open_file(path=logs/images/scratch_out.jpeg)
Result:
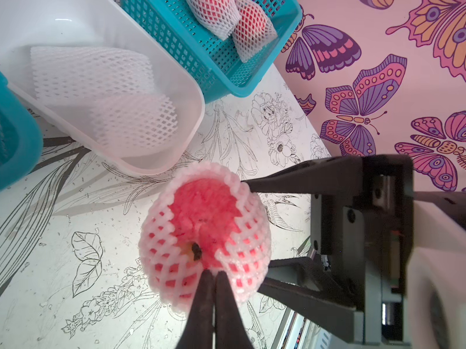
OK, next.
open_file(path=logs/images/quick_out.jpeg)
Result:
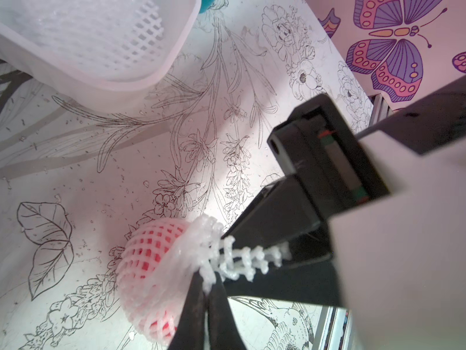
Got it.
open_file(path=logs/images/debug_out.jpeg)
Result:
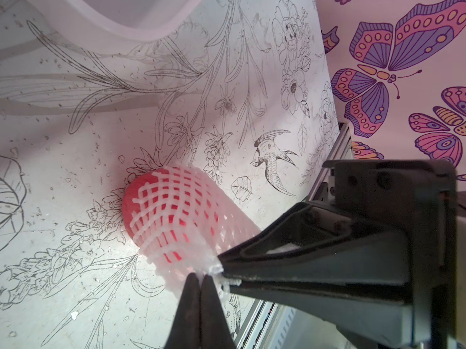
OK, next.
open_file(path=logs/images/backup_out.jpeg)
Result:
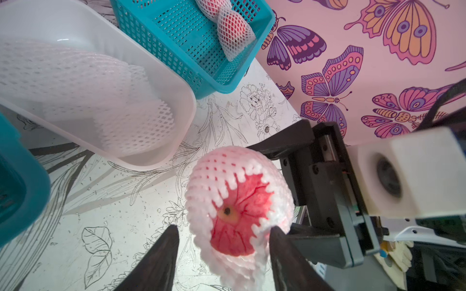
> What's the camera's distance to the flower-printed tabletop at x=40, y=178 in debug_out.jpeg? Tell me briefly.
About 12.8 centimeters from the camera.
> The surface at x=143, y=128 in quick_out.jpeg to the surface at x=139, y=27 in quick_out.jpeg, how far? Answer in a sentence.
I'd say 8.2 centimeters.
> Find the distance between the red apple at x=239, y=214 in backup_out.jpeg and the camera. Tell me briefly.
About 9.7 centimeters from the camera.
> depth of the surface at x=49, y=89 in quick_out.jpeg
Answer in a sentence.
It's 14.8 centimeters away.
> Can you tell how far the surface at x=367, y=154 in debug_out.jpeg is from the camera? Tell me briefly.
65.5 centimeters from the camera.
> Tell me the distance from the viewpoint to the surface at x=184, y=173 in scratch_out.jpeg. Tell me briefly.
Approximately 11.8 centimeters.
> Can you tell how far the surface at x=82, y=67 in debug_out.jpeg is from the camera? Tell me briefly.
14.4 centimeters or so.
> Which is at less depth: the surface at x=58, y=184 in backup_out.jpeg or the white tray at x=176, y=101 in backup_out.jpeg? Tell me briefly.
Closer: the surface at x=58, y=184 in backup_out.jpeg
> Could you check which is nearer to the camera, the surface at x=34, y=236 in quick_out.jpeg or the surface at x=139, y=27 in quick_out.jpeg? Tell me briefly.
The surface at x=34, y=236 in quick_out.jpeg.
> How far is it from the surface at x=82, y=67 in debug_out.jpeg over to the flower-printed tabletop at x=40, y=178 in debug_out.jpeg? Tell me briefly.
Roughly 8.4 centimeters.
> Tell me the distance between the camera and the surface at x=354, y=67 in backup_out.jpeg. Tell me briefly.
Somewhere near 45.6 centimeters.
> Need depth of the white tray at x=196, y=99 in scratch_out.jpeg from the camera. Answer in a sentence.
I'd say 28.7 centimeters.
